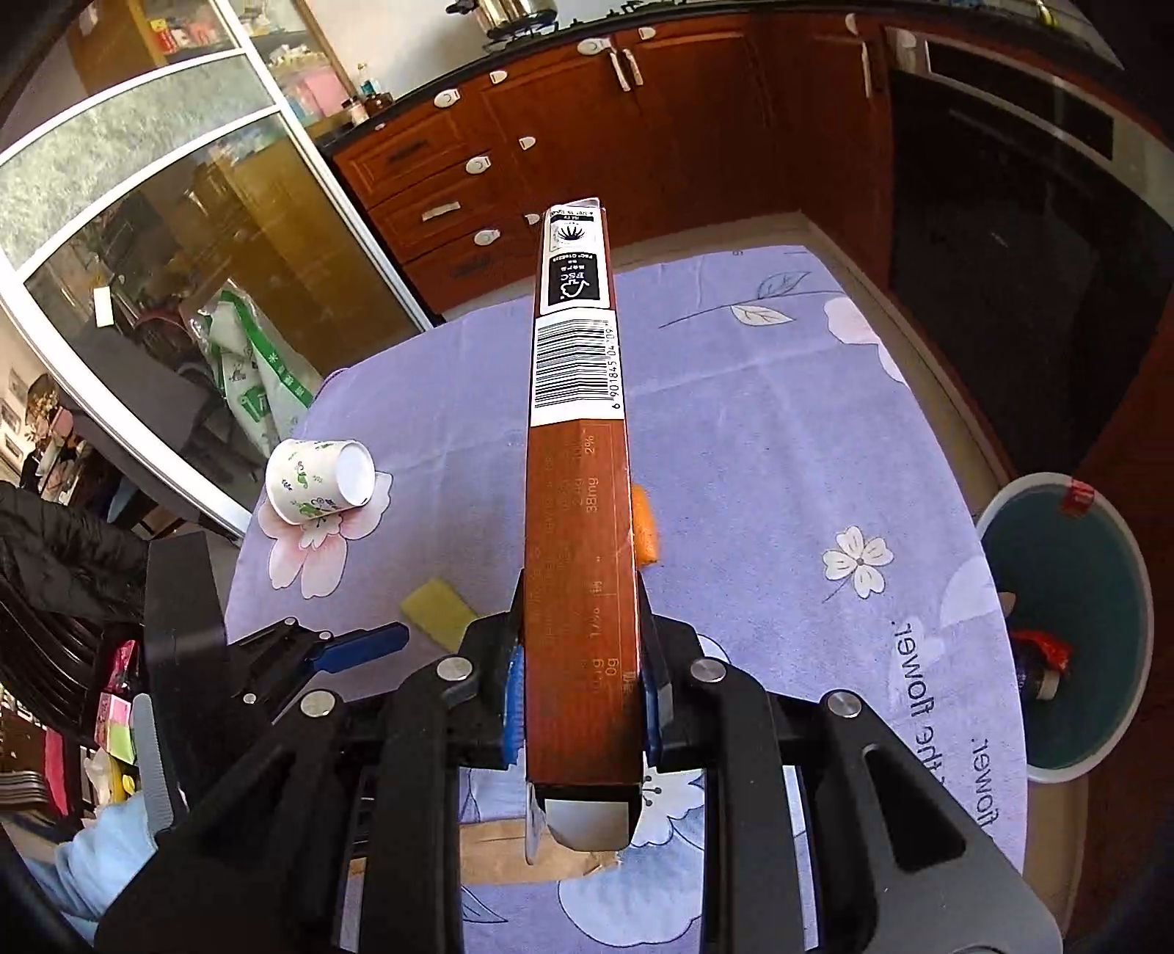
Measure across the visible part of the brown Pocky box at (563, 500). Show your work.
Physical size ≈ 2.3 cm
Edges: (525, 502), (631, 499)
Size in the image = √((631 - 525)² + (502 - 499)²) = 106 px
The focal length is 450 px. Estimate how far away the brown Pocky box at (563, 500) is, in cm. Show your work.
Distance = focal length × physical size / size in the image = 450 × 2.3 / 106 = 9.8 cm
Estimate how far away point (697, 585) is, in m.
0.227
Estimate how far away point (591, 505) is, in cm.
9.8
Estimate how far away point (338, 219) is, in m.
1.003
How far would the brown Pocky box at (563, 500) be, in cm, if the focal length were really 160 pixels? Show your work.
Distance = focal length × physical size / size in the image = 160 × 2.3 / 106 = 3.5 cm
